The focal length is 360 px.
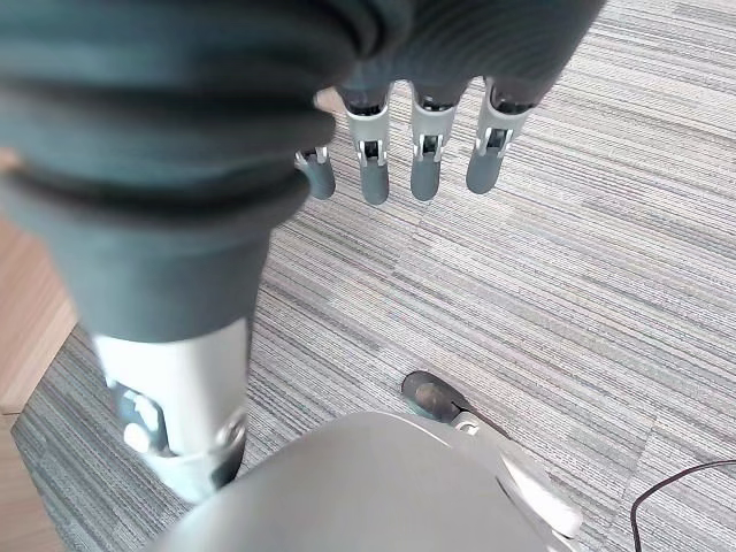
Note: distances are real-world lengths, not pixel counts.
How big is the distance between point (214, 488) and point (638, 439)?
59.1 centimetres

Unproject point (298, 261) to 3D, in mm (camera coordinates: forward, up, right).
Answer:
(659, 58, -95)

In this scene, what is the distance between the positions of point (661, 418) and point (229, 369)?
0.618m

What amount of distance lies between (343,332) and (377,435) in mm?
483

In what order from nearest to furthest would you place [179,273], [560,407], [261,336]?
[179,273] → [560,407] → [261,336]

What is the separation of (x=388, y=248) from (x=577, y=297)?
0.976ft

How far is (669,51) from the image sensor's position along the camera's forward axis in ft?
2.004

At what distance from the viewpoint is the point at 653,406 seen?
48.8cm

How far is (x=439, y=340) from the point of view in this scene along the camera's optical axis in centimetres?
56.7

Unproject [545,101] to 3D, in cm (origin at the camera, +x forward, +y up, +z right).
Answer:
(64.6, 34.0, 34.5)

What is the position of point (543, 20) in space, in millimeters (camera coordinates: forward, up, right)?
(68, 51, 36)

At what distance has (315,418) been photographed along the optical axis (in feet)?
1.875

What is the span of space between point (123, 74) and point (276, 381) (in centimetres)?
59.5

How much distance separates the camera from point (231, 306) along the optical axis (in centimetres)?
6.6

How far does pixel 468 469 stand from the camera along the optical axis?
0.144 metres

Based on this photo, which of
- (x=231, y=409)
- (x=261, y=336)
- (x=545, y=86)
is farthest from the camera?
(x=261, y=336)

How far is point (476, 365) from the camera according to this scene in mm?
546

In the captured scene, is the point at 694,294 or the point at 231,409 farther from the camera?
the point at 694,294

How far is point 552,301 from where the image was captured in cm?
54.9

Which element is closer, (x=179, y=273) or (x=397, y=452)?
(x=179, y=273)

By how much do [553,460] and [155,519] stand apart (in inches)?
25.11

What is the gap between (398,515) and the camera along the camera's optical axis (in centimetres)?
9.7

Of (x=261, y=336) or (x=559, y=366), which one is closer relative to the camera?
(x=559, y=366)
